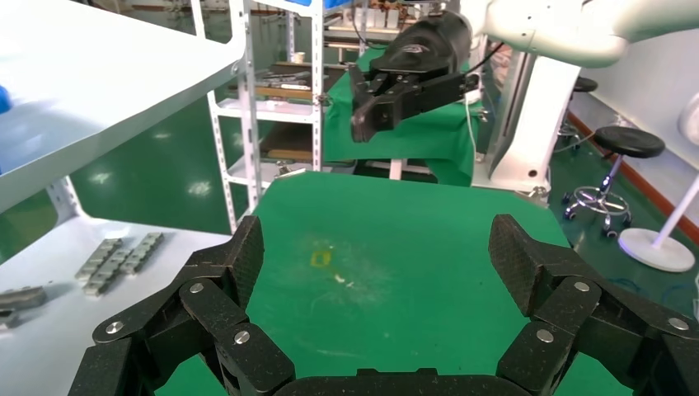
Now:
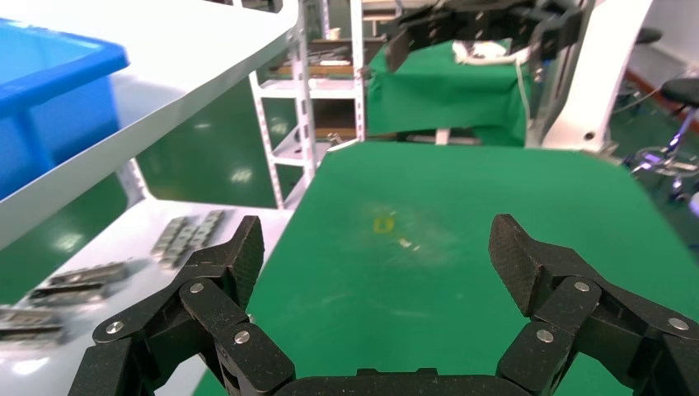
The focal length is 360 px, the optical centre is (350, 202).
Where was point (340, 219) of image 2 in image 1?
[278, 250]
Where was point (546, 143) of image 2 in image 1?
[494, 177]
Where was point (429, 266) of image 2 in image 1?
[360, 303]
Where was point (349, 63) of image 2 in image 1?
[309, 88]
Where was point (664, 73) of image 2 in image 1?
[599, 120]
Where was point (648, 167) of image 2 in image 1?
[584, 204]
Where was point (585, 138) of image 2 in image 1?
[529, 174]
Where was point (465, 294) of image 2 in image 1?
[392, 333]
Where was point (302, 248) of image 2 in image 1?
hidden
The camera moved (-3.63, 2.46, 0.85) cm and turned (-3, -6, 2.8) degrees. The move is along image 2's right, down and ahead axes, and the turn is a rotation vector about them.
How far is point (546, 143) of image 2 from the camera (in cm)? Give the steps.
Match in image 1: (494, 177)
Lens distortion: small
Corrected for the turn = (494, 177) rotated by (3, 6, -2.8) degrees = (539, 148)
Shift in x = 539 - 546 = -7 px, too small to triangulate
Depth ≈ 186.4 cm
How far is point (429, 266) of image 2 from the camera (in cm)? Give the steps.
Match in image 1: (360, 303)
Lens distortion: small
Corrected for the turn = (360, 303) rotated by (3, 6, -2.8) degrees = (402, 282)
Shift in x = 402 - 429 = -27 px
Pixels from centre = 402 - 350 = 52 px
Depth = (focal length * move right - pixels from centre * move ahead) / shift = (360 * (-3.63) - 52 * 0.85) / (-27) = (-1306.8 - 44.2) / (-27) = -1351 / (-27) = 50.0 cm
